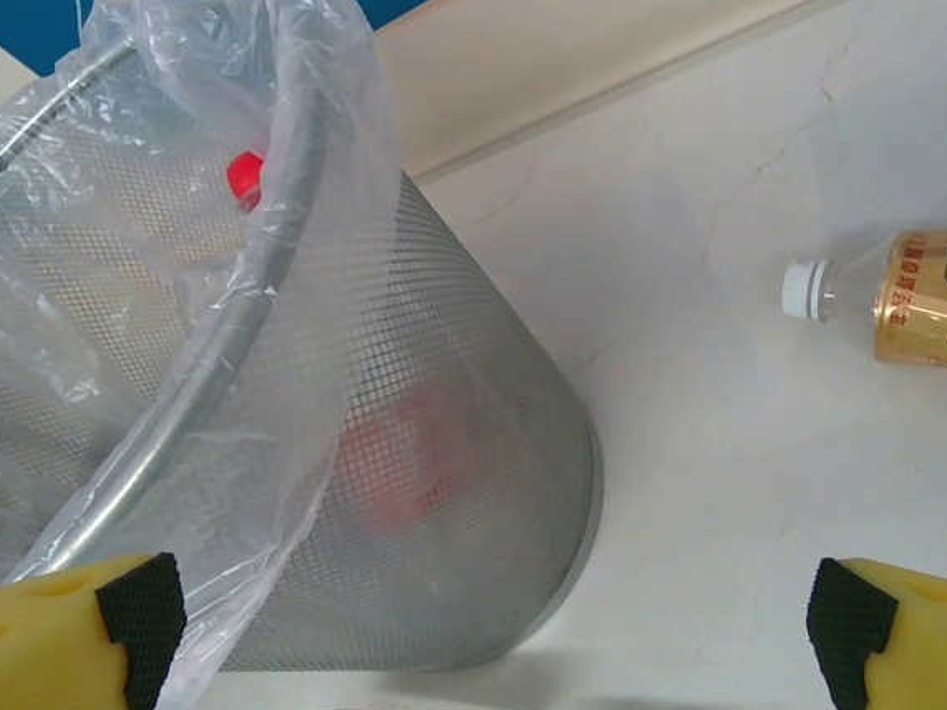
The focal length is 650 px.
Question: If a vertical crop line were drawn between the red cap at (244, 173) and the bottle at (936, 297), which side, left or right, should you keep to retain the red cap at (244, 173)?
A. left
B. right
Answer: A

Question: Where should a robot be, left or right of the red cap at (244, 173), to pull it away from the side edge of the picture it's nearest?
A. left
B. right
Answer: B

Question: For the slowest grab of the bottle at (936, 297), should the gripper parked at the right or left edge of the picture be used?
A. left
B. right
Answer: A

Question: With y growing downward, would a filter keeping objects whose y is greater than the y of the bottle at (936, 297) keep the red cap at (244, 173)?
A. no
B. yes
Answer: A

